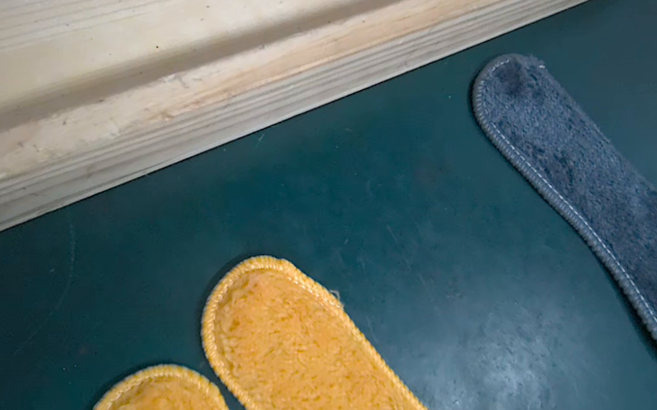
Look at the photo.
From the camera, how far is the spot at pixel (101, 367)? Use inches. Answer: 7.8 in.
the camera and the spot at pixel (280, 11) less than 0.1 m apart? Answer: Nope.
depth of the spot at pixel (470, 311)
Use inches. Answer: 10.0 in.
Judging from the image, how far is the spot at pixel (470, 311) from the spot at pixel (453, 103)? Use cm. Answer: 11.3 cm.
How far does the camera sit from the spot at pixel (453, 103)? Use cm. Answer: 28.5 cm.
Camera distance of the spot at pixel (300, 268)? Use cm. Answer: 23.2 cm.
